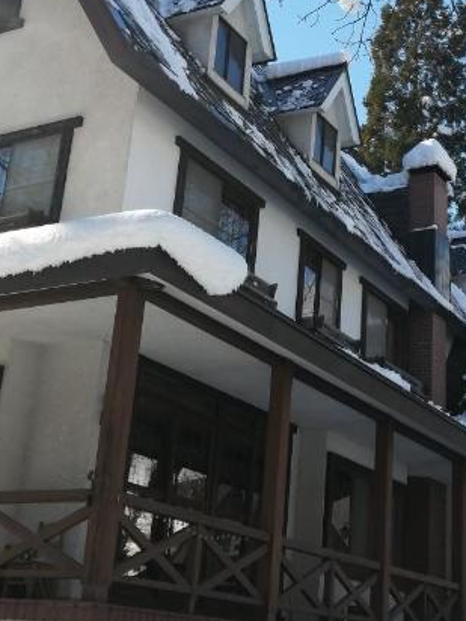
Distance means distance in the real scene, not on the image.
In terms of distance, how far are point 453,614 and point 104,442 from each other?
8927mm

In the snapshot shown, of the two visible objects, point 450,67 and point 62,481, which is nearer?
point 62,481

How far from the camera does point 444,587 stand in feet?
49.3

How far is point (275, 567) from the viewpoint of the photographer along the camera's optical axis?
10696mm

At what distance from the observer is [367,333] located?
1734cm

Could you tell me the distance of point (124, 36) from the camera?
10.7m

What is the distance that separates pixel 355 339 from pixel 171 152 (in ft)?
18.9

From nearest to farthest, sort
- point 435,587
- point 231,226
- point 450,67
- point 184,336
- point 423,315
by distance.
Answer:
point 184,336
point 231,226
point 435,587
point 423,315
point 450,67

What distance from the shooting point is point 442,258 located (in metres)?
20.4

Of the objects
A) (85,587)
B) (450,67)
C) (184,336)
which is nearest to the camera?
(85,587)

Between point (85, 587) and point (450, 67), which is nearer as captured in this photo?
point (85, 587)

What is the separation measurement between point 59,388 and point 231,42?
5.47 meters

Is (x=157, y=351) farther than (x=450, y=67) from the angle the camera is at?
No

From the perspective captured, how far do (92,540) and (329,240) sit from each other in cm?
810

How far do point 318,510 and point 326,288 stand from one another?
11.0 feet

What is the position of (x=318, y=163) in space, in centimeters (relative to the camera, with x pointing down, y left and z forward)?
(-237, -139, 1633)

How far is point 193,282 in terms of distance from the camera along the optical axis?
9129 millimetres

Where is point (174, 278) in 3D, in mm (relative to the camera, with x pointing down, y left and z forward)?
(-289, 506, 8949)

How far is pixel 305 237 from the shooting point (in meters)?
15.2

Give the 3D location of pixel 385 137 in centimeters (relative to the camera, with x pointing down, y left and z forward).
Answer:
(-586, -517, 3416)

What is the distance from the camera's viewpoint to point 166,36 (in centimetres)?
1268

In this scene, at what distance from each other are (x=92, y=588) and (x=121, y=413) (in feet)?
4.62

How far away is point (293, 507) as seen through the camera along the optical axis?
1496 cm
